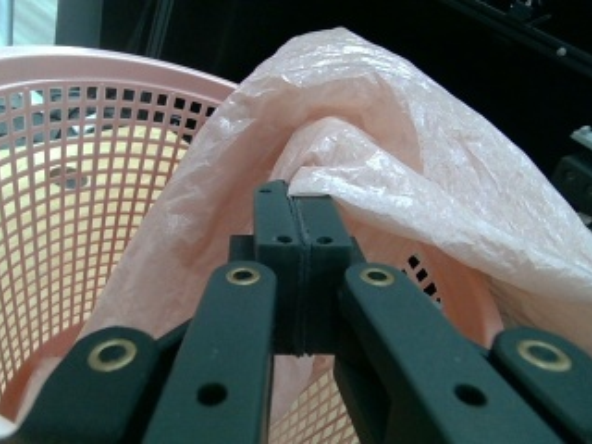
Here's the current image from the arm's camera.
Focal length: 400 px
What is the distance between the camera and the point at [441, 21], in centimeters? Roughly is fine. 109 cm
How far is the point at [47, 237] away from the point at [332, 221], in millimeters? 233 mm
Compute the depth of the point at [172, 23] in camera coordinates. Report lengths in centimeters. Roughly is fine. 146 cm
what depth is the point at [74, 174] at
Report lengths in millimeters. 255 mm
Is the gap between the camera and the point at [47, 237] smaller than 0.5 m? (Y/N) Y
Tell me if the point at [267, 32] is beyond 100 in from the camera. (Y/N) N
